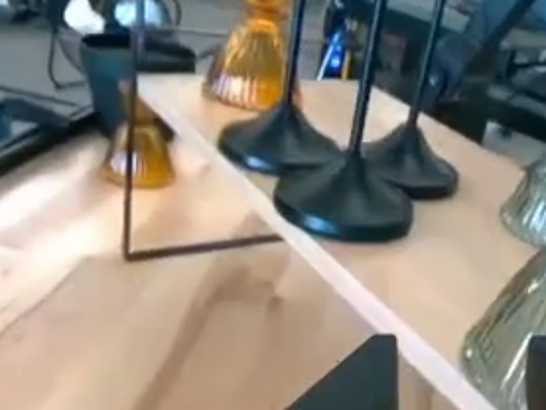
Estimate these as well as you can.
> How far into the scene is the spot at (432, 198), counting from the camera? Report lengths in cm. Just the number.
35.7
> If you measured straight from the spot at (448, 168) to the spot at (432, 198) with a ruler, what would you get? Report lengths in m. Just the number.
0.030
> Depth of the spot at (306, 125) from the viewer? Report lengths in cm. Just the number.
39.0
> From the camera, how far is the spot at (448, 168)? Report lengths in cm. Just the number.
37.5
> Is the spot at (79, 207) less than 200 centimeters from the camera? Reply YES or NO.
YES.
